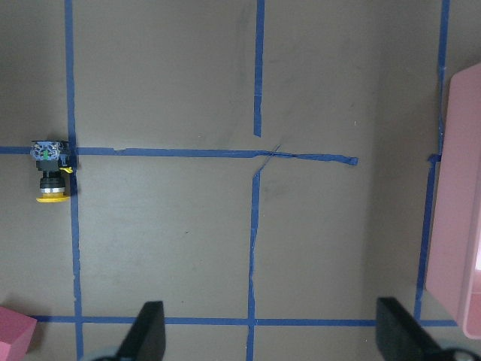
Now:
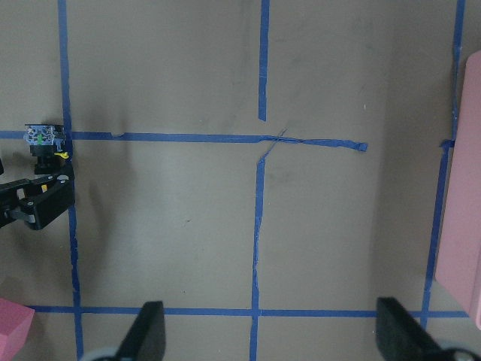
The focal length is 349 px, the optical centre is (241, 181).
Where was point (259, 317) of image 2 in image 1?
[255, 326]
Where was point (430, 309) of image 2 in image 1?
[421, 318]
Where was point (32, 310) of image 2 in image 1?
[35, 320]
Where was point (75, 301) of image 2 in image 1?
[76, 311]
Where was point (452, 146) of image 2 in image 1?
[438, 160]
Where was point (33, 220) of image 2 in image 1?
moved
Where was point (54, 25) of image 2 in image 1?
[61, 47]
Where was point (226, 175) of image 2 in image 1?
[223, 188]
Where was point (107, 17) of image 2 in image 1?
[110, 40]
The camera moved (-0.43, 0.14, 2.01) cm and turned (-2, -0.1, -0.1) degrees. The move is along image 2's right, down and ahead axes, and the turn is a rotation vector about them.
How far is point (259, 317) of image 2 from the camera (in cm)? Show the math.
In image 1: (255, 326)
Lens distortion: small
With the camera's turn undone = (255, 326) rotated by (2, 0.1, 0.1) degrees = (255, 312)
Shift in y = 312 − 317 = -5 px, too small to triangulate
Depth by eye ≈ 48.5 cm
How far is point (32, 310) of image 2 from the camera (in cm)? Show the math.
In image 1: (35, 320)
Lens distortion: small
With the camera's turn undone = (35, 320) rotated by (2, 0.1, 0.1) degrees = (38, 306)
Shift in x = 38 − 32 = 6 px, too small to triangulate
Depth by eye ≈ 47.4 cm
